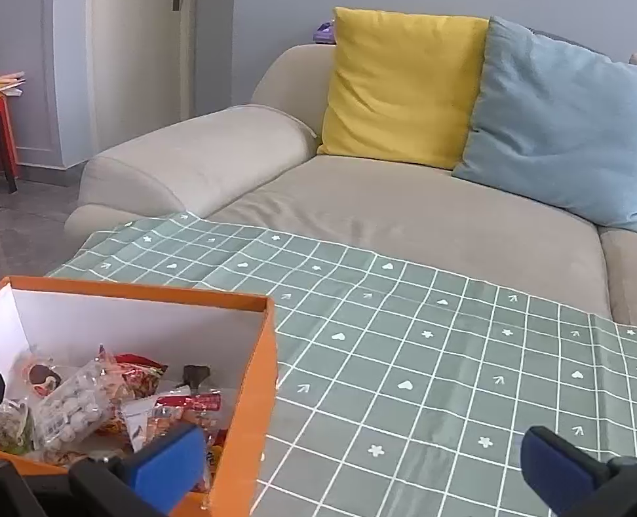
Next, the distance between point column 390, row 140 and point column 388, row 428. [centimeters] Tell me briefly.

The straight-line distance between point column 390, row 140 and point column 388, row 428 is 85.4 cm.

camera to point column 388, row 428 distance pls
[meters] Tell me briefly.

Point column 388, row 428 is at a depth of 0.438 m.

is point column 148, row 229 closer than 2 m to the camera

yes

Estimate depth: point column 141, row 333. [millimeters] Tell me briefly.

The camera is separated from point column 141, row 333 by 455 mm.

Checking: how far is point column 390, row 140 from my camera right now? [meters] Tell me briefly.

The range from the camera to point column 390, row 140 is 1.159 m.

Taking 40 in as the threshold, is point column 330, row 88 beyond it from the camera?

yes

